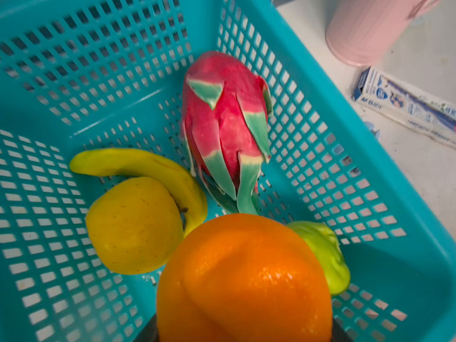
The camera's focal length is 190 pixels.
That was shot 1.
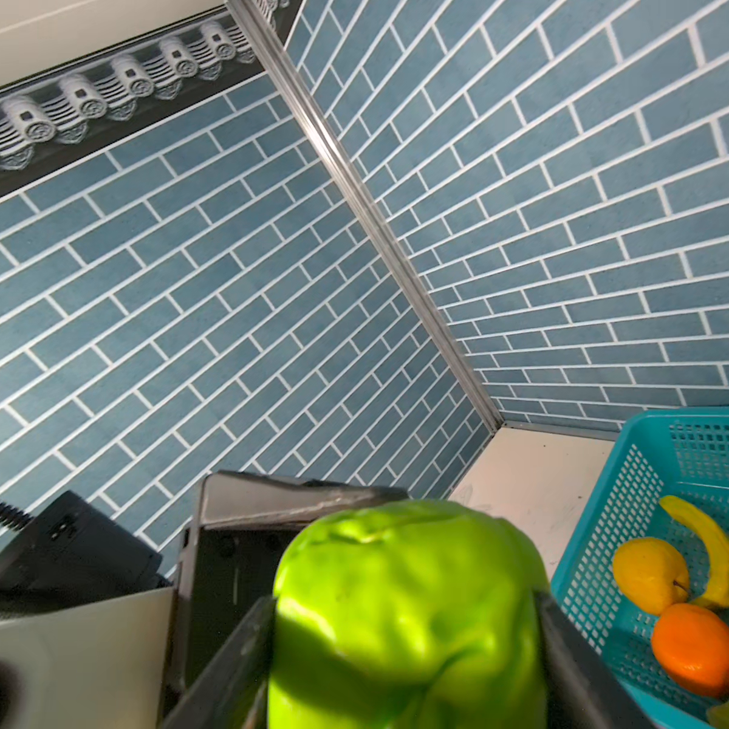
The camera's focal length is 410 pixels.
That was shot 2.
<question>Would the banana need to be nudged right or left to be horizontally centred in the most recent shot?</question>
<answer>left</answer>
